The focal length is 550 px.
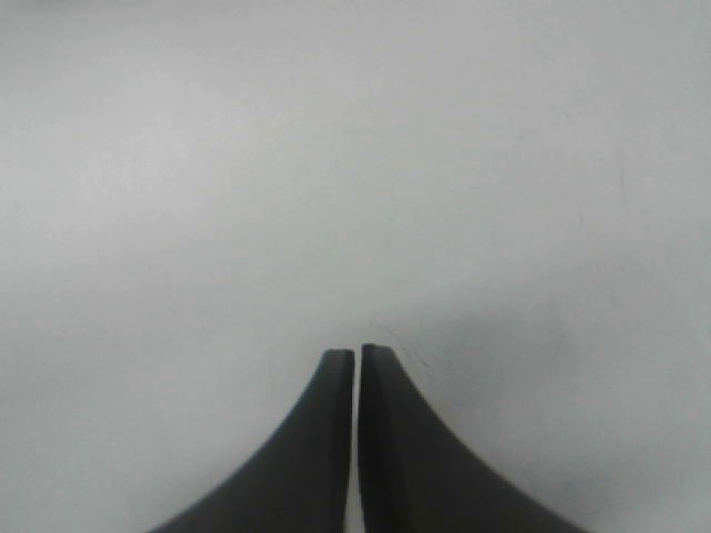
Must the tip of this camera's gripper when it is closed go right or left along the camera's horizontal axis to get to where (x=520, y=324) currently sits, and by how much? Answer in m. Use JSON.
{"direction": "right", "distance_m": 0.057}

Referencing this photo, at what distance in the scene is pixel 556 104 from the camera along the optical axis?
0.197 metres

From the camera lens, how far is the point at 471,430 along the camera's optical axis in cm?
19.0

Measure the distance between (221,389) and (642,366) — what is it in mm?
146

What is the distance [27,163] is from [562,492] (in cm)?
20.6

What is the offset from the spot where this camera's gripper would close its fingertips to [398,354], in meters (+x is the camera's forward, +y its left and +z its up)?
(0.066, -0.014, -0.006)

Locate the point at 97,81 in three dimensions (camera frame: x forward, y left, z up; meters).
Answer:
(0.179, 0.083, 0.052)

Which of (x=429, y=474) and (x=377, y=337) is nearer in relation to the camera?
(x=429, y=474)

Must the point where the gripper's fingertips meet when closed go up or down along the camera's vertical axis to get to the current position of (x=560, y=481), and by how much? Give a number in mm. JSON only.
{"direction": "down", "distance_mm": 51}

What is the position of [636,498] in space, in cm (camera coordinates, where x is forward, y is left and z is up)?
(19.8, -9.9, -9.0)

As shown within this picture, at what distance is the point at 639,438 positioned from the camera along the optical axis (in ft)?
0.651

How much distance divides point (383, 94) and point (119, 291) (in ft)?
0.349

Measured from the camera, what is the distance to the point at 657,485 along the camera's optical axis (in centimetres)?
19.9

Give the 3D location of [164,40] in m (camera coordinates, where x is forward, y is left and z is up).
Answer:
(0.183, 0.062, 0.067)

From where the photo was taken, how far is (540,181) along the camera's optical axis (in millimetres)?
195

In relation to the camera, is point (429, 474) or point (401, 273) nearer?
point (429, 474)

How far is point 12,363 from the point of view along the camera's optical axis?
0.552 feet

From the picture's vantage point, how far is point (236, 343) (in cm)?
17.9

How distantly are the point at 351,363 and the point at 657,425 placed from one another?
148mm

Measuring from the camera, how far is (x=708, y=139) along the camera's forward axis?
0.670ft

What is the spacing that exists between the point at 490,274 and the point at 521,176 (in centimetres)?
3.6

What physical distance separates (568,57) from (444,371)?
0.118 meters

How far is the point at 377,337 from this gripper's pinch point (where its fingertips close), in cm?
6.5

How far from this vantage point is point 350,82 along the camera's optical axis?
0.186m
